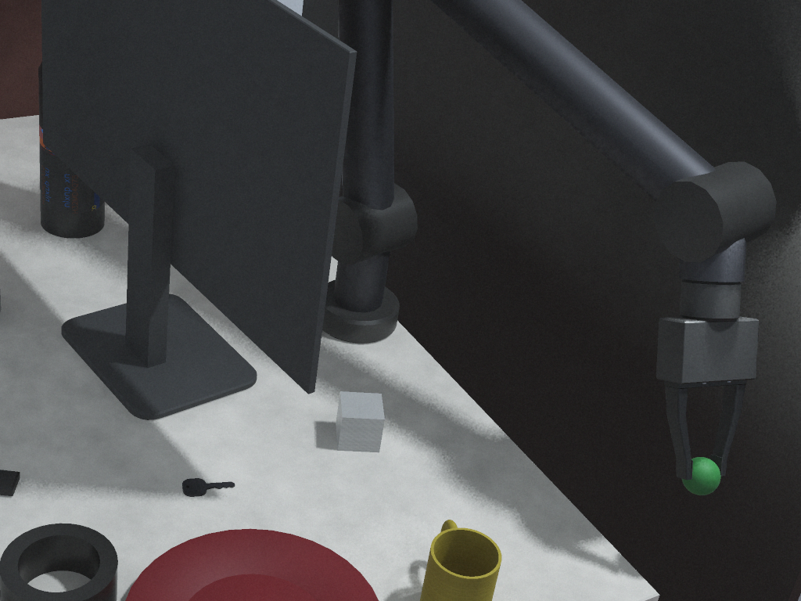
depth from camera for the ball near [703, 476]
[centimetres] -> 136 cm
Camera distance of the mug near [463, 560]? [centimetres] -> 135 cm
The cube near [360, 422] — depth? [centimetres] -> 151 cm
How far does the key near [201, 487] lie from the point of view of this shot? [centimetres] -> 144 cm
